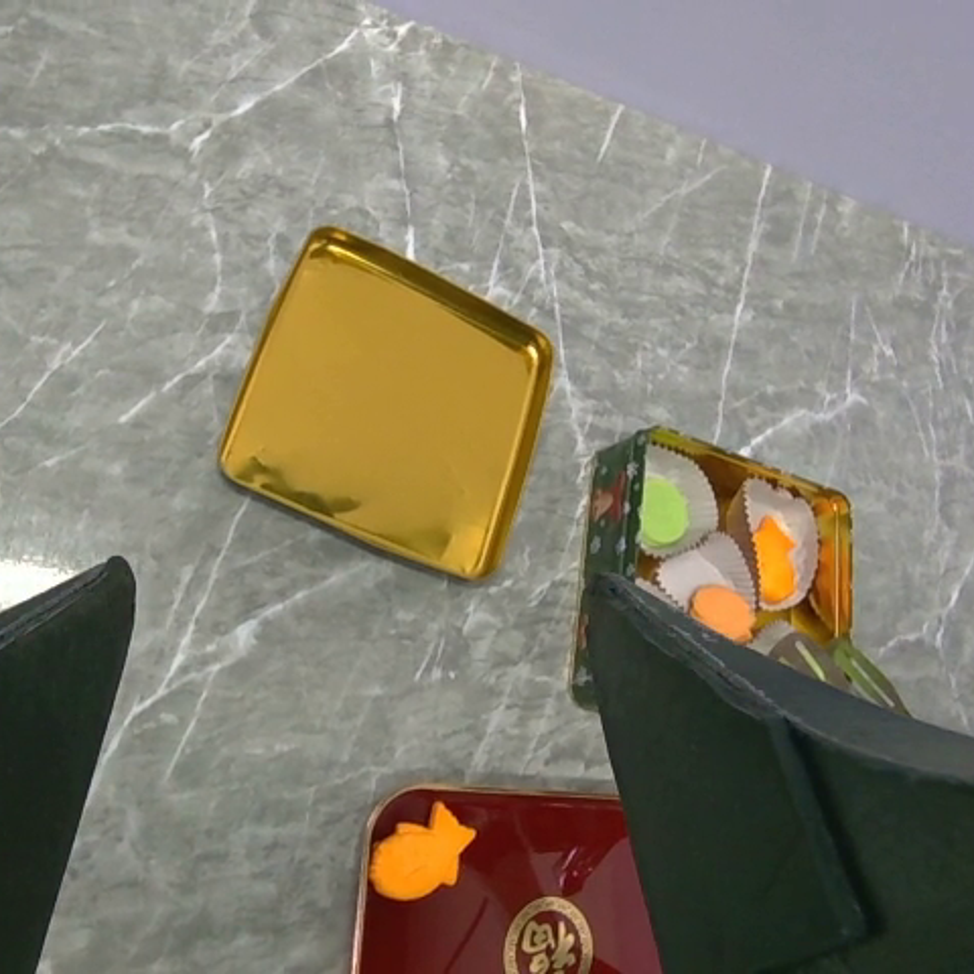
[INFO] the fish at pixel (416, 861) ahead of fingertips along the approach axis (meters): 0.030
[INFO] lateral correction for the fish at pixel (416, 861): right
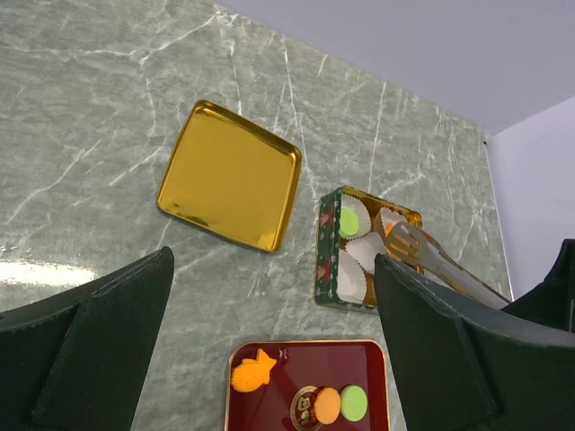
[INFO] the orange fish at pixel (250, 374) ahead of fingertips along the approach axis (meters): 0.036
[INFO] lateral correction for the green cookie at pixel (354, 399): right
